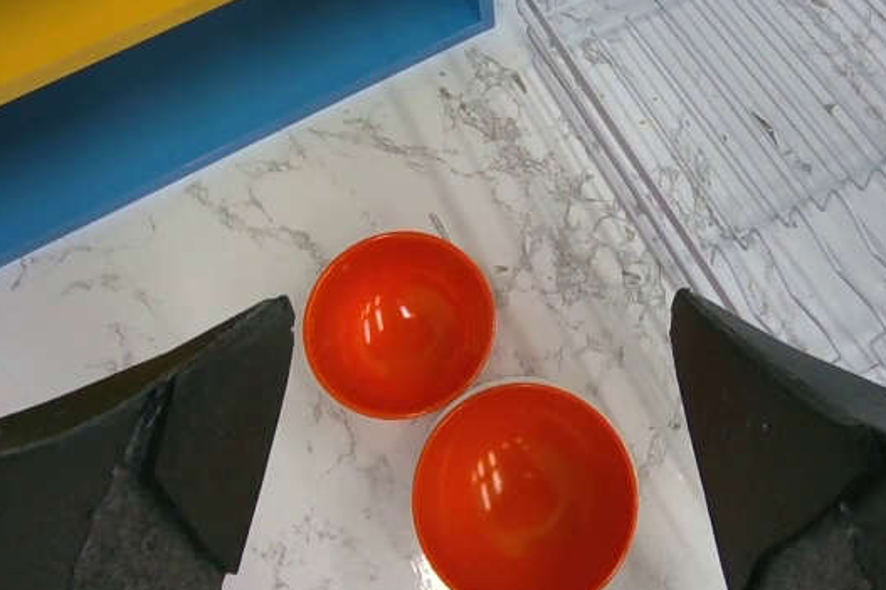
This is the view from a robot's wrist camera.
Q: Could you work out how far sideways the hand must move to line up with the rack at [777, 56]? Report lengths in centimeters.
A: The lateral shift required before the jaws line up with the rack at [777, 56] is 22.7 centimeters right.
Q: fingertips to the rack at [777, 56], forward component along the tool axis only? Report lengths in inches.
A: Counting only the direction the gripper points, the rack at [777, 56] is ahead of the jaw tips by 13.6 inches.
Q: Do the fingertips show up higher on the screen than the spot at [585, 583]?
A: Yes.
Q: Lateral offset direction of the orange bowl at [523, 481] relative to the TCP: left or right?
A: To line up with the orange bowl at [523, 481], the gripper must shift right.
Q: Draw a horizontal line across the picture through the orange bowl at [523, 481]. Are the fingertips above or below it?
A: In the picture, the fingertips are above the orange bowl at [523, 481].
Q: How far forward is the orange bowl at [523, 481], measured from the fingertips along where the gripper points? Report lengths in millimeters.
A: The remaining forward travel before the fingers are even with the orange bowl at [523, 481] is 42 millimeters.
